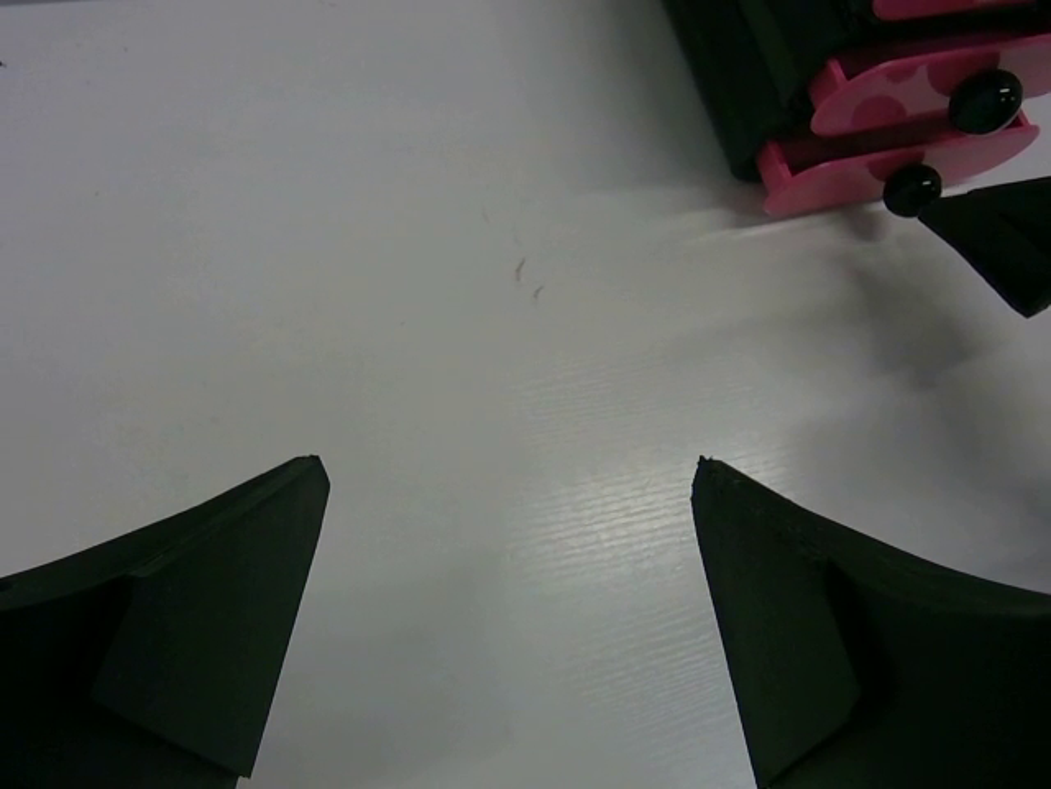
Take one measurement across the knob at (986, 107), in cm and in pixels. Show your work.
Real size ≈ 2.9 cm
Edge pixels: (986, 71), (986, 133)
Size in pixels = 133 − 71 = 62 px
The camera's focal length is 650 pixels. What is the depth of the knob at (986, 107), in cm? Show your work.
Depth = focal length × real size / size in pixels = 650 × 2.9 / 62 = 30.4 cm
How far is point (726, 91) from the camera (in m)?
0.372
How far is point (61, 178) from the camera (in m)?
0.342
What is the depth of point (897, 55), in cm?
29.0
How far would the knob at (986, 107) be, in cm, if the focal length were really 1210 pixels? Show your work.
Depth = focal length × real size / size in pixels = 1210 × 2.9 / 62 = 56.6 cm
